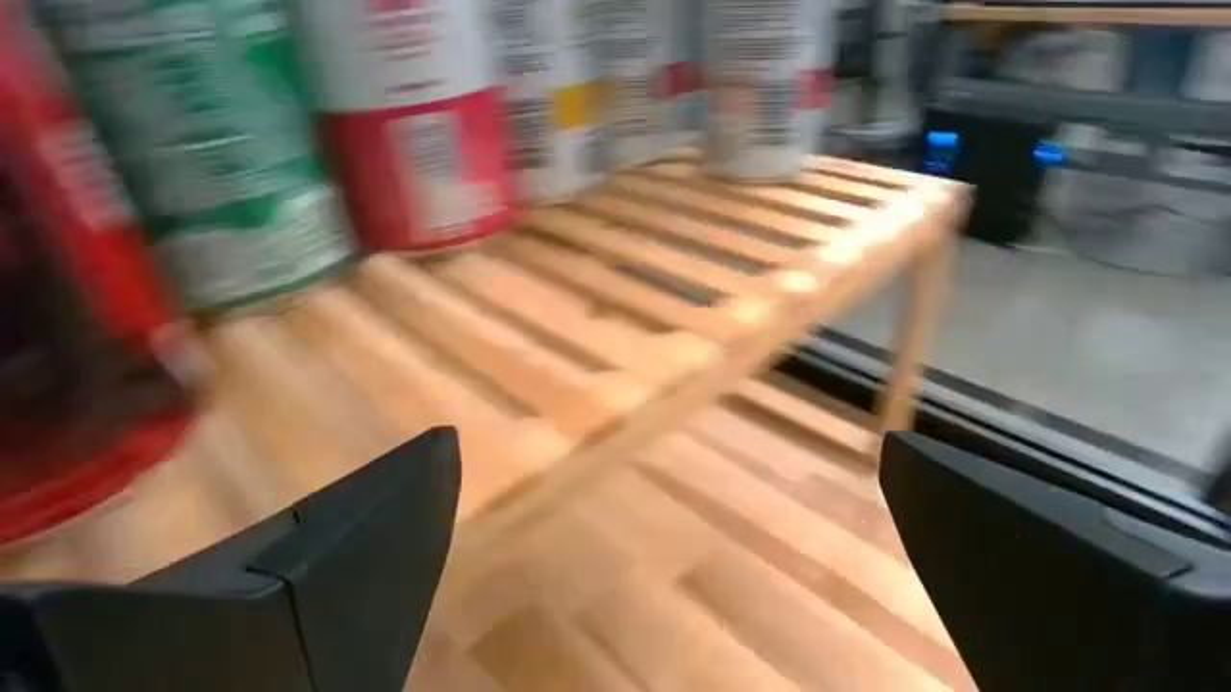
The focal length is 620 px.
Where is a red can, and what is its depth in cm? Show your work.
Location: (395, 50)
Endpoints: (324, 134), (501, 97)
Size in the image = sqrt((501 - 324)**2 + (134 - 97)**2) = 181 px
Actual size ~ 6.1 cm
Distance = focal length * actual size / size in the image = 620 * 6.1 / 181 = 20.9 cm
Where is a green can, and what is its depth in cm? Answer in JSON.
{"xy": [181, 64], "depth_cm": 16.2}
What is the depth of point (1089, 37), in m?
2.304
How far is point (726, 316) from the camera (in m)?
0.192
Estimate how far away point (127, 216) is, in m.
0.175
